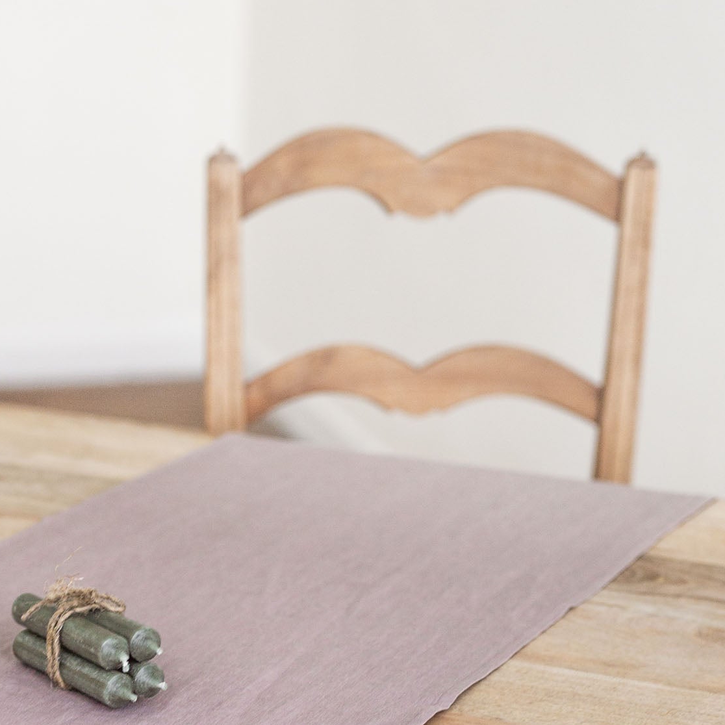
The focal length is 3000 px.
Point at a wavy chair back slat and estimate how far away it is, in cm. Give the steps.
Location: (428, 199)
Endpoints: (210, 261), (646, 296)
Apparent span = √((646 - 210)² + (296 - 261)²) = 437 px
Actual span ≈ 38.0 cm
Depth = focal length × actual span / apparent span = 3000 × 38.0 / 437 = 260.9 cm
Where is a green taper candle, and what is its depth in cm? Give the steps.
Location: (78, 672)
Endpoints: (13, 641), (136, 699)
Apparent span = √((136 - 13)² + (699 - 641)²) = 136 px
Actual span ≈ 8.5 cm
Depth = focal length × actual span / apparent span = 3000 × 8.5 / 136 = 187.5 cm
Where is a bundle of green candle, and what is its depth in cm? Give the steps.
Location: (91, 651)
Endpoints: (13, 616), (165, 682)
Apparent span = √((165 - 13)² + (682 - 616)²) = 166 px
Actual span ≈ 10.4 cm
Depth = focal length × actual span / apparent span = 3000 × 10.4 / 166 = 188.0 cm
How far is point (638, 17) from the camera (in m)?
3.49
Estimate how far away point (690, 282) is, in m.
3.42
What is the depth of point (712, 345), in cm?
338.5
